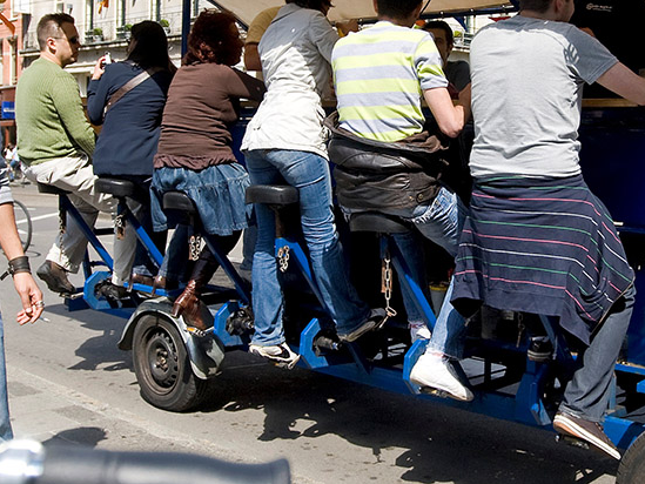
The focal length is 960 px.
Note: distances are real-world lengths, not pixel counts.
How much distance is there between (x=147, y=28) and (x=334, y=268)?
2.34m

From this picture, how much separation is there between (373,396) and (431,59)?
2688 millimetres

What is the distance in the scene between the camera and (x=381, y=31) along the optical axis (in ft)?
14.3

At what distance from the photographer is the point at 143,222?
624 centimetres

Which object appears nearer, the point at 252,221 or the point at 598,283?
the point at 598,283

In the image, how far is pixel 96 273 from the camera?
275 inches

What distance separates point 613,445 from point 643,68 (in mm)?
2198

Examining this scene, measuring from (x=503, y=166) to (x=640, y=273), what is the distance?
79 cm

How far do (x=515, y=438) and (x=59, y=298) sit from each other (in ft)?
18.9

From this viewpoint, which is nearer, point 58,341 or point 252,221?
point 252,221

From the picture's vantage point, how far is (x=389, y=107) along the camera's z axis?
431 centimetres

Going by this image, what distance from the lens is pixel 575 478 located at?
4729 millimetres

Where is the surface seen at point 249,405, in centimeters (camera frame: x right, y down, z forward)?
(-44, 99, 601)

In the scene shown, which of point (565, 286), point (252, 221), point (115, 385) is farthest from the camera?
point (115, 385)

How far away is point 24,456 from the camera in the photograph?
1.22 m

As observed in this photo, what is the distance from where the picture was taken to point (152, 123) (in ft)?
19.5

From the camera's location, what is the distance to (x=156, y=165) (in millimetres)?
5602

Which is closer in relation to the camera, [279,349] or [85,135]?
[279,349]

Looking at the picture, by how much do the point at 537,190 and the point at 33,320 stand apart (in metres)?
1.95

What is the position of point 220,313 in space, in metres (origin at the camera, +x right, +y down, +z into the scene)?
(-0.59, 0.41, 5.66)

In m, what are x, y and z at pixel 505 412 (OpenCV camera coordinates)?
(0.81, 0.75, 4.30)

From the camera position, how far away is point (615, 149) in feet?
13.6

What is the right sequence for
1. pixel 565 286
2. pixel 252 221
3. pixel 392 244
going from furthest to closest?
pixel 252 221 → pixel 392 244 → pixel 565 286
